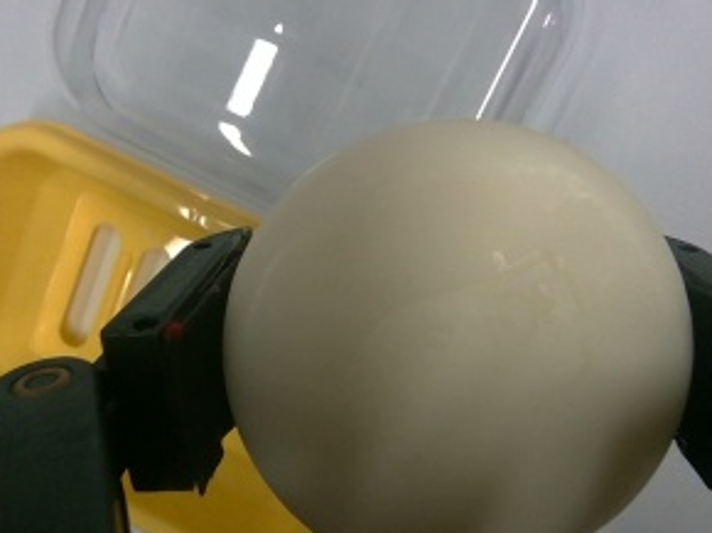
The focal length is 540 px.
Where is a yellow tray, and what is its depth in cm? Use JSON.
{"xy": [67, 222], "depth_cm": 16.3}
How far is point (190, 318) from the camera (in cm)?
7.1
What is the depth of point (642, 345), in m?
0.070
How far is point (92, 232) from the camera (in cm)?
16.5
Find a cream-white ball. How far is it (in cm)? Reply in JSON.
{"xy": [457, 325], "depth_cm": 6.6}
